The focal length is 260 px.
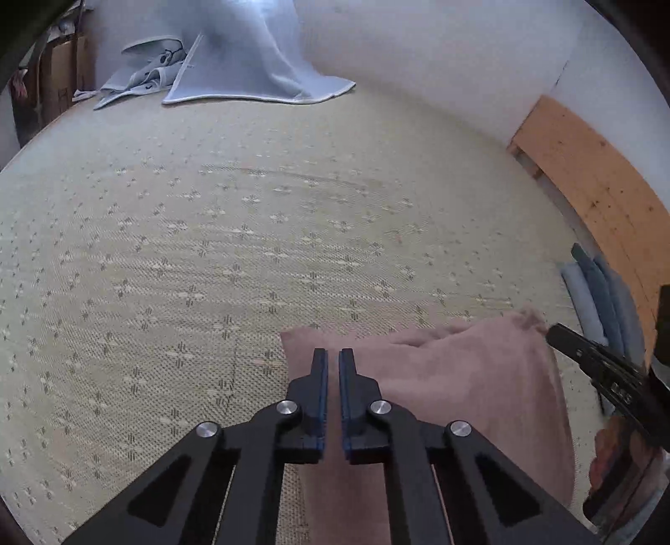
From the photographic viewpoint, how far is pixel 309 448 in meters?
0.068

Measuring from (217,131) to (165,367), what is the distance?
320 mm

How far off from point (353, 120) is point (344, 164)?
0.194m

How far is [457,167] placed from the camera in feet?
1.450

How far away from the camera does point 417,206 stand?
0.302 metres

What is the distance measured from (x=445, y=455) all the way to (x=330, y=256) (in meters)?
0.177

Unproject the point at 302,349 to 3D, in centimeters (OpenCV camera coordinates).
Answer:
(-2.0, 4.1, 16.7)

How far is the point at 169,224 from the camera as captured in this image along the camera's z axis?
0.191 metres

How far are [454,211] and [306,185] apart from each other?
212mm

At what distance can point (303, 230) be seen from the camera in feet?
0.741

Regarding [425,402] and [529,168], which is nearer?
[425,402]

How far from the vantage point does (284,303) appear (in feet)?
0.599

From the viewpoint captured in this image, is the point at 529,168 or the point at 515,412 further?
the point at 529,168

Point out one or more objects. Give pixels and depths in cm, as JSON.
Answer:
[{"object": "patterned mattress", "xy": [251, 235], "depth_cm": 20.8}, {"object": "pink cloth", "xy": [469, 390], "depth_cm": 18.0}]

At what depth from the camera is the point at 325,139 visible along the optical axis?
340 mm

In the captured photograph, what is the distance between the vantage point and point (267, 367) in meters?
0.156

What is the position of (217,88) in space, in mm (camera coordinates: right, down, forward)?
(-242, -415, 378)

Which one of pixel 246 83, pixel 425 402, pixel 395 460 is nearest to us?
pixel 395 460
